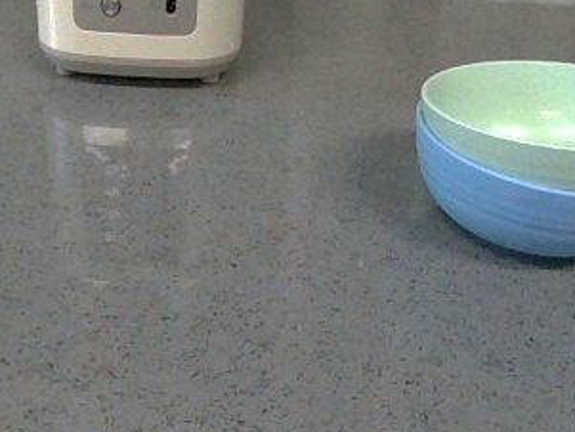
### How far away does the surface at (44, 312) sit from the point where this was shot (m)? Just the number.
0.326

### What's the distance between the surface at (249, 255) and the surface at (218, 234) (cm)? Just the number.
2.4

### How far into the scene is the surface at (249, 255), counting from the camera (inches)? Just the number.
15.1

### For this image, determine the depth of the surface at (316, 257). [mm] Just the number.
388

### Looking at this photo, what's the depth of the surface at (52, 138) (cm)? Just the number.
47.3

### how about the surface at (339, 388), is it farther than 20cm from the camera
yes

